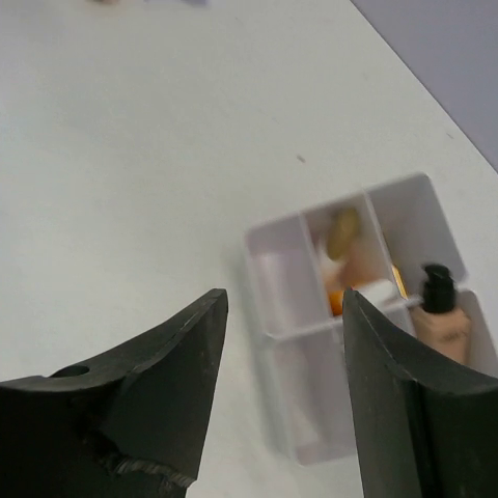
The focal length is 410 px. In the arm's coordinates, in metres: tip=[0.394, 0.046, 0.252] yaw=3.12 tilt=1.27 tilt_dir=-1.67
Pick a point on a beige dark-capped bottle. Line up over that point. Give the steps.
Beige dark-capped bottle: at (441, 316)
Where the gripper would land: (224, 366)
Gap right in the image: about 0.132 m
Gap up in the image: about 0.024 m
Image right, in the arm's axes = (cos(yaw), sin(yaw)) = (cos(3.12), sin(3.12)) = (-1.000, 0.022)
Image up, in the arm's axes = (-sin(yaw), cos(yaw)) = (-0.022, -1.000)
Move = gap right * image right + gap up * image up = 0.132 * (-1.000, 0.022) + 0.024 * (-0.022, -1.000) = (-0.133, -0.021) m
Goal = tip + move = (0.394, 0.046) + (-0.133, -0.021) = (0.261, 0.025) m
Distance to move = sqrt((-0.133)^2 + (-0.021)^2) = 0.135 m
Lined up to begin with (within 0.02 m)? 0.135 >= 0.02, so no
